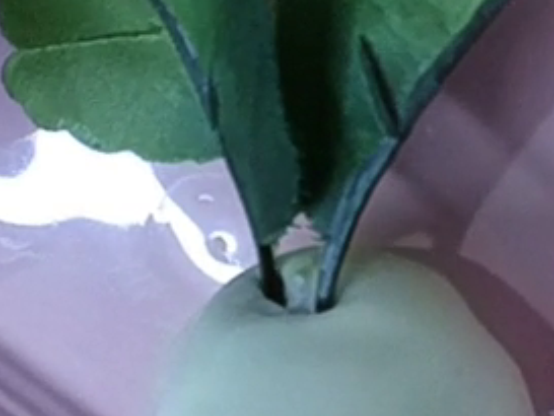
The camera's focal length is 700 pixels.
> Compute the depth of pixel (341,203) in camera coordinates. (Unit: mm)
76 mm
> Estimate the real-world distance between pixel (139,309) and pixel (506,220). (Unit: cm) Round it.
6 cm
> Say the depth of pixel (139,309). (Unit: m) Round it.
0.12 m
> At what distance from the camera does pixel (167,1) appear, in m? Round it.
0.07 m
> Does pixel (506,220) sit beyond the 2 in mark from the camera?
yes
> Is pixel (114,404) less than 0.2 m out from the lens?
yes
